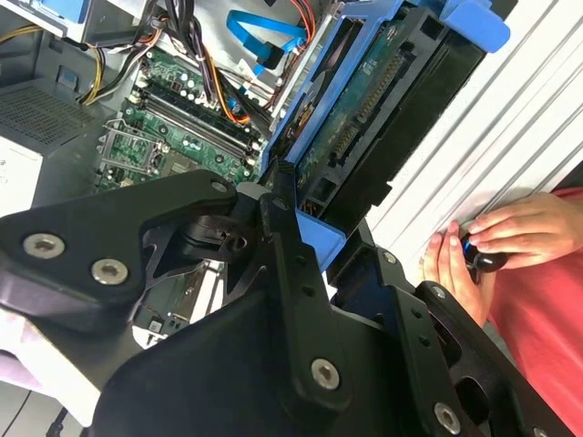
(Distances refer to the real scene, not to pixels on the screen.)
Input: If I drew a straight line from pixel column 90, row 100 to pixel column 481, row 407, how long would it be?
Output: 46.0 centimetres
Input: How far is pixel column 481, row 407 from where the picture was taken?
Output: 9.5 centimetres
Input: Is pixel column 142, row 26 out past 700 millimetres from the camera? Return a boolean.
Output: false
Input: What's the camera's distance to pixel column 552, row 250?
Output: 44.8 centimetres
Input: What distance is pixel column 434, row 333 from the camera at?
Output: 9.1 centimetres
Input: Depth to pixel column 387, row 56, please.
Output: 11.3 centimetres
